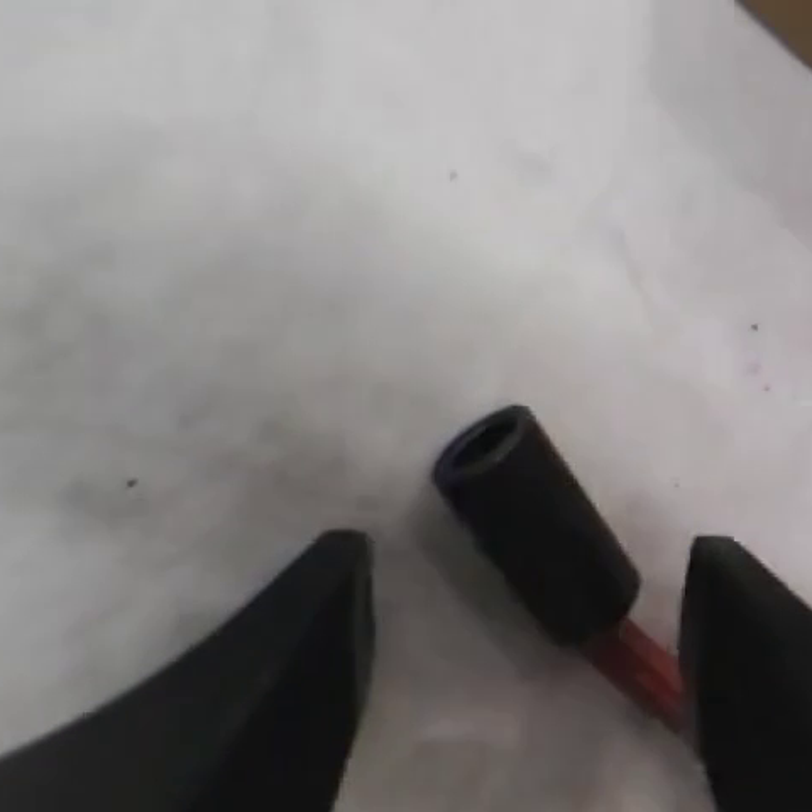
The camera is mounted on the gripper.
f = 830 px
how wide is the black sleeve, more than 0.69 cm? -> Yes
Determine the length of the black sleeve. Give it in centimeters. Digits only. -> 3.6
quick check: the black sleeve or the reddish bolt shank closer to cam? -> black sleeve
